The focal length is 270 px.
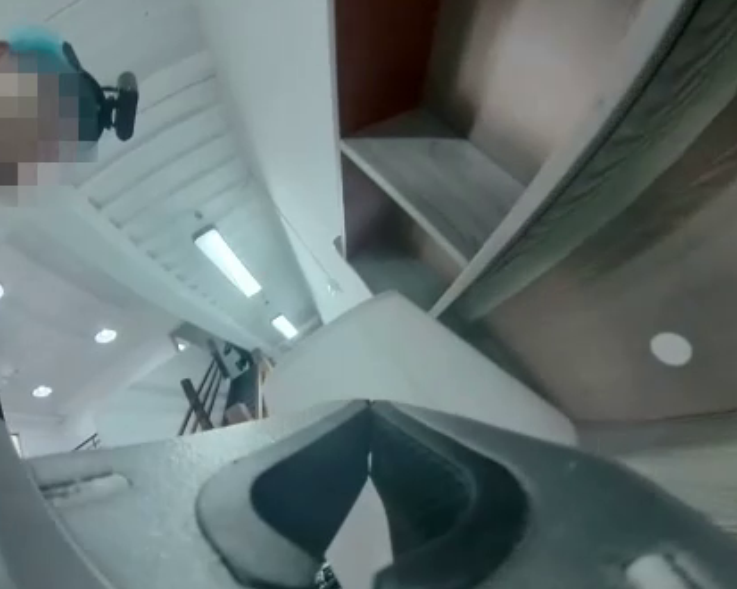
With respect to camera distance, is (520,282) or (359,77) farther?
(520,282)

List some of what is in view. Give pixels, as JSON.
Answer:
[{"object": "shade", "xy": [414, 352]}]

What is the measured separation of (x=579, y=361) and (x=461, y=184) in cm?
31.8

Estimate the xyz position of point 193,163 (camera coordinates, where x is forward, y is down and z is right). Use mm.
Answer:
(1664, -948, -1308)

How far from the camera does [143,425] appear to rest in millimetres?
2340

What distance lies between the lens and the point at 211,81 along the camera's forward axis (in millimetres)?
1255

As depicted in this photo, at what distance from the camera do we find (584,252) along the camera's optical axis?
24.1 centimetres

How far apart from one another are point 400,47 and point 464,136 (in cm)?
12.4

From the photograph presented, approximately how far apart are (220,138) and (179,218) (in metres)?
0.78

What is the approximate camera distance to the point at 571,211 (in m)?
0.22

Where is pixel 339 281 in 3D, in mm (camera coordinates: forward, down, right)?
(1460, -71, -155)

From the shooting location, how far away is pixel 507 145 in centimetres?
24.0

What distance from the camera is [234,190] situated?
83.66 inches

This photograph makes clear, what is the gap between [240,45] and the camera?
669 millimetres

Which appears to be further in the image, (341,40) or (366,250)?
(366,250)

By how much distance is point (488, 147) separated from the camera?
261 mm

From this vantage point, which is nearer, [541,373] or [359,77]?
[359,77]

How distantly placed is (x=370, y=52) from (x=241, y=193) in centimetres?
241.4
